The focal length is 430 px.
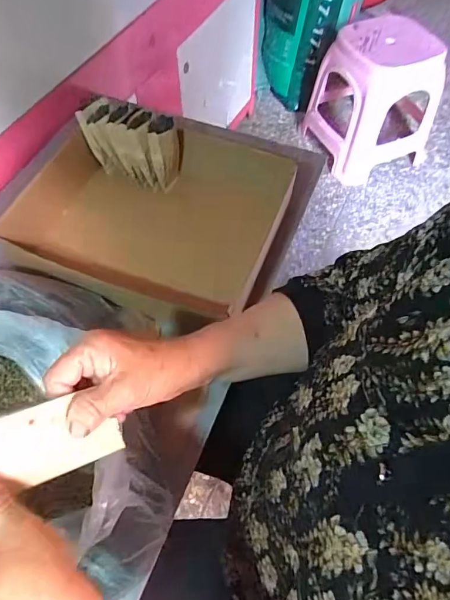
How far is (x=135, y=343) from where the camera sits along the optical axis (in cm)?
32.9

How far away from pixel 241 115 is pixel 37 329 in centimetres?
147.5

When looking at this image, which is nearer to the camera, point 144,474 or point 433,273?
point 433,273

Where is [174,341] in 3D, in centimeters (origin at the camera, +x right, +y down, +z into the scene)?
(-4.1, 3.4, 34.8)

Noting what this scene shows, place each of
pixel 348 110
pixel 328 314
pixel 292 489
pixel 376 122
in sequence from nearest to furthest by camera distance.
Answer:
pixel 292 489 → pixel 328 314 → pixel 376 122 → pixel 348 110

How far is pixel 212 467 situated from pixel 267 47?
1580mm

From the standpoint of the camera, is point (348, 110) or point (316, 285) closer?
point (316, 285)

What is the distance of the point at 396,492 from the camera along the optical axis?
0.755 ft

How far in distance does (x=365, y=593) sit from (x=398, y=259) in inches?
8.68

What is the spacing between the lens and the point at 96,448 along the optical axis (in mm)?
320

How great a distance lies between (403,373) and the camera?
9.64 inches

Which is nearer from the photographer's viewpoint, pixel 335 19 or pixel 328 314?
pixel 328 314

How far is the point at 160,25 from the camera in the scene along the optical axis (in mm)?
1119

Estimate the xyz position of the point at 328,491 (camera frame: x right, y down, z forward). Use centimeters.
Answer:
(6.5, 11.9, 26.7)

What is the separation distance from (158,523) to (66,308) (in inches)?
9.71

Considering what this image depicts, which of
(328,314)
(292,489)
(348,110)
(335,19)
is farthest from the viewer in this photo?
(348,110)

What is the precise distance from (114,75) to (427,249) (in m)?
1.298

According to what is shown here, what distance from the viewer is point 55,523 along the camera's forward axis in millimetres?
357

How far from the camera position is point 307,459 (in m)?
0.296

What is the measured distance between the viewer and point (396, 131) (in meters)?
1.805

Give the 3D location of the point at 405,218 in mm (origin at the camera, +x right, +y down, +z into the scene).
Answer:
(594, -268, 1416)

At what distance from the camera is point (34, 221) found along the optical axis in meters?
0.651

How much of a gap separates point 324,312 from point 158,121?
0.389m
